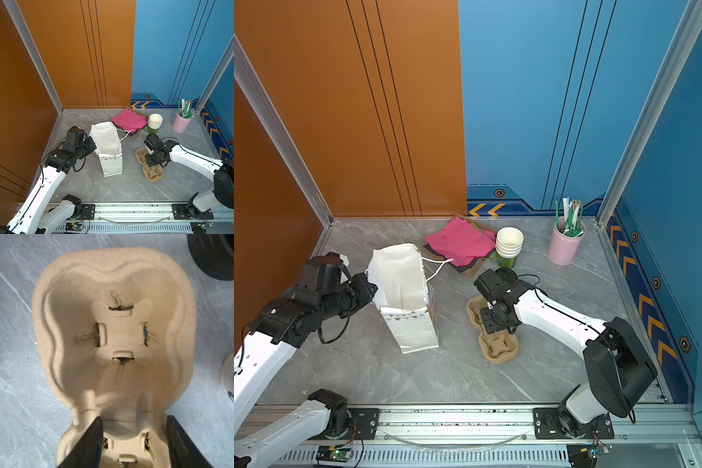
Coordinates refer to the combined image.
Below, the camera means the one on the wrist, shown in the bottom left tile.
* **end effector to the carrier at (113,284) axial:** 3.3 cm.
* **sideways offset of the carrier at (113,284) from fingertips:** Left: 1.2 cm.
